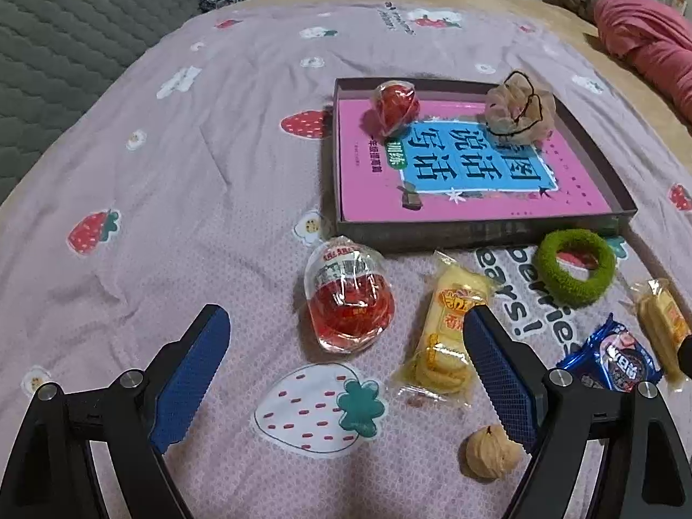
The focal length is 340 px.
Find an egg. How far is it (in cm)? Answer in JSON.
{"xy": [350, 296], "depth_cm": 18.6}
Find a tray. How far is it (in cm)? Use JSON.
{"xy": [469, 232], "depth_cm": 25.3}
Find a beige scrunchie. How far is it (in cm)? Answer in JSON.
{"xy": [520, 109], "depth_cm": 34.4}
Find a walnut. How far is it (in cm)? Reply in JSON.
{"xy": [491, 451], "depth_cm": 14.0}
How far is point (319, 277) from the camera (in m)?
0.198
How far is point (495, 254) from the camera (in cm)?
26.1
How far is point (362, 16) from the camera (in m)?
0.645
